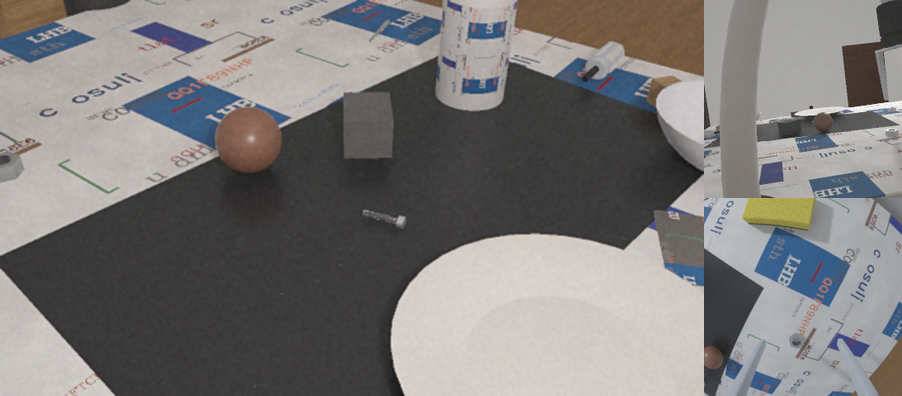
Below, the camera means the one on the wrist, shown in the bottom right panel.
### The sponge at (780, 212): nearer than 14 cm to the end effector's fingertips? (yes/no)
No

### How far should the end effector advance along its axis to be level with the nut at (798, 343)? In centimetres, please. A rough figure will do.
Looks like 7 cm.

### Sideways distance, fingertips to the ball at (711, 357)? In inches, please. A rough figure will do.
From here, 8 in left.

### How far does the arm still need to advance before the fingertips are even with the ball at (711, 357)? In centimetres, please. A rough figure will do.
3 cm in the pointing direction.

